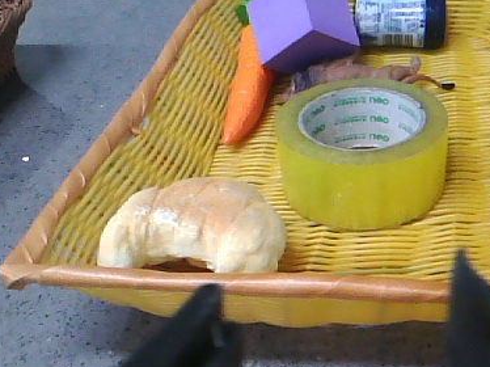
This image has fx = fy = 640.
To reach the tape, the carrot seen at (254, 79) would have to move horizontally in the image, toward the right.
Looking at the purple block seen at (300, 16), you'd find the gripper off to the right in this shot.
In image terms, the vertical direction the purple block seen at (300, 16) must move to reach the tape is down.
Considering only the image's vertical axis, the way the carrot lies from the tape is up.
